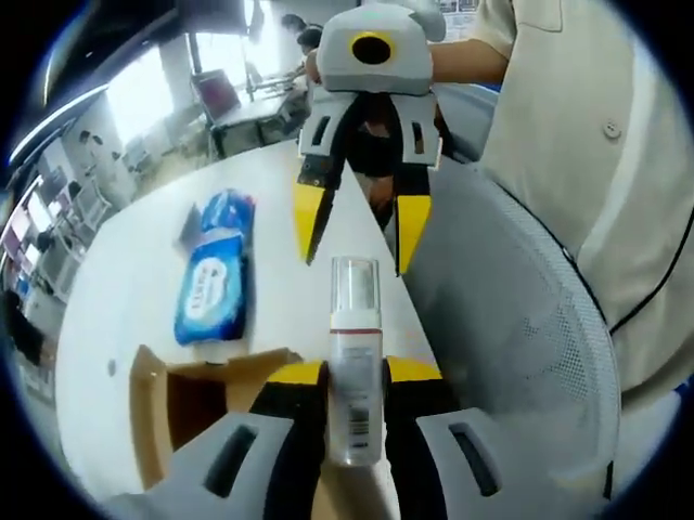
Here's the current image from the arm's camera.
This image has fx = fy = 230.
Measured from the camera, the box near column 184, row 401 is 16.1cm away.
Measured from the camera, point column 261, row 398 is 6.6cm away.
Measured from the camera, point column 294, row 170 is 54.2cm away.
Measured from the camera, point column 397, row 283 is 32.3cm away.
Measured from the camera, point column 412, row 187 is 12.8cm away.
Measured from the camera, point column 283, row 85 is 144.6cm away.
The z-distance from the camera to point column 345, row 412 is 9.4cm.
